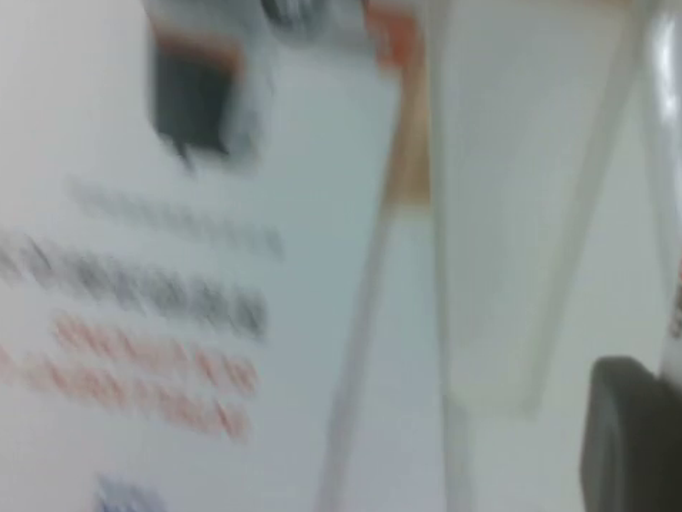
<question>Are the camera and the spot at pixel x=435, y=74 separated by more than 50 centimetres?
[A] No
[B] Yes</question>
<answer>A</answer>
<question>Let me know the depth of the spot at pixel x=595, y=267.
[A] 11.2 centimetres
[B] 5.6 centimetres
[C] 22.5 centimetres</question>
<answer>C</answer>
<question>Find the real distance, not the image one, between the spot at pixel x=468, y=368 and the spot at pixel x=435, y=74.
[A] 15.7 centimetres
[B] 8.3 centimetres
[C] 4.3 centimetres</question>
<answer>B</answer>
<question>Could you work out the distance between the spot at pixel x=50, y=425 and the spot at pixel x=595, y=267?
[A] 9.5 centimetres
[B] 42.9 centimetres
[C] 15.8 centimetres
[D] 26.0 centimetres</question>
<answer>C</answer>
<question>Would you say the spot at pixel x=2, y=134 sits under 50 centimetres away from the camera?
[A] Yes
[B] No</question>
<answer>A</answer>
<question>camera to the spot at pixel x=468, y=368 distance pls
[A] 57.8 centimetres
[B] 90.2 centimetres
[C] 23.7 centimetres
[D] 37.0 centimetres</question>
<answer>C</answer>
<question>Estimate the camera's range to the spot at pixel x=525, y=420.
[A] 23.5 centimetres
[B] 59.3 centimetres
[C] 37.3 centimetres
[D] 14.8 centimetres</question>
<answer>A</answer>
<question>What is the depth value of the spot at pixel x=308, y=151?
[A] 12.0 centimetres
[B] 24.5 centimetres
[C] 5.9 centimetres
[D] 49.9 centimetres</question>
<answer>B</answer>
